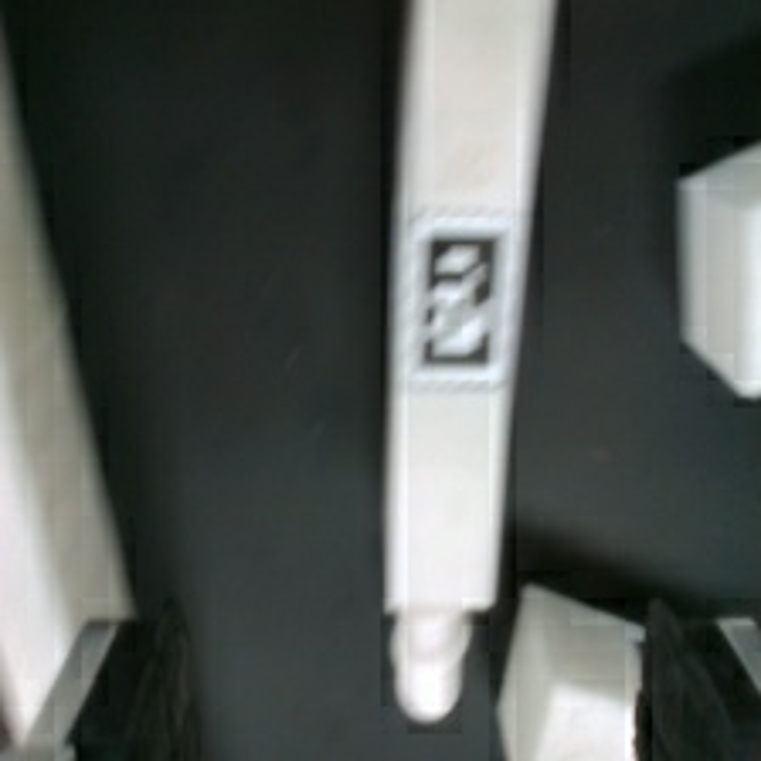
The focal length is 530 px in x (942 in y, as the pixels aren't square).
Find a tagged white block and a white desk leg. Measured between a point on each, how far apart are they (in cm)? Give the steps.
Tagged white block: pixel (718, 208), depth ~ 14.9 cm
White desk leg: pixel (477, 69), depth ~ 12.7 cm
Difference in the image plane ~ 7.2 cm
Depth difference = 14.9 - 12.7 = 2.2 cm
Straight-line distance = sqrt(difference in the image plane**2 + depth difference**2) = sqrt(7.2**2 + 2.2**2) = 7.5 cm
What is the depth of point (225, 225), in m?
0.16
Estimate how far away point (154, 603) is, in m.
0.18
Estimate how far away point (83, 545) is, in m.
0.16
